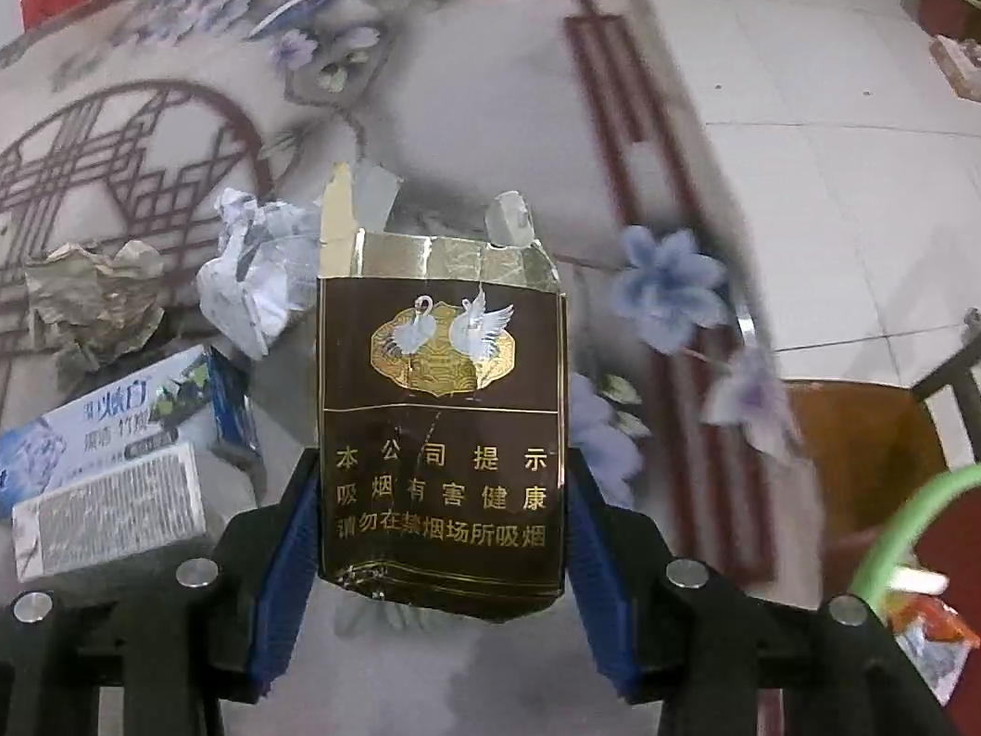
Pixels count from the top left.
is the cigarette pack thinner than 62 mm across
Answer: yes
